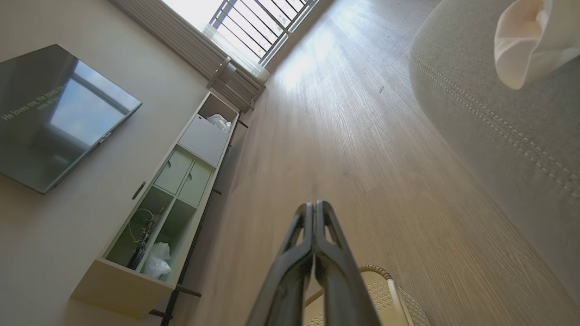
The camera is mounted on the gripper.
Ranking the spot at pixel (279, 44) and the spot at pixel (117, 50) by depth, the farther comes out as the spot at pixel (279, 44).
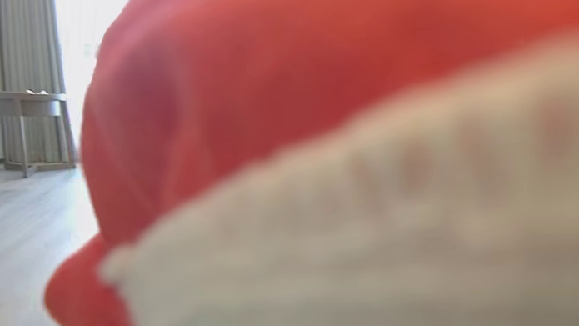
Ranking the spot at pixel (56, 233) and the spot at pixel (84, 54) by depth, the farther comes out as the spot at pixel (84, 54).
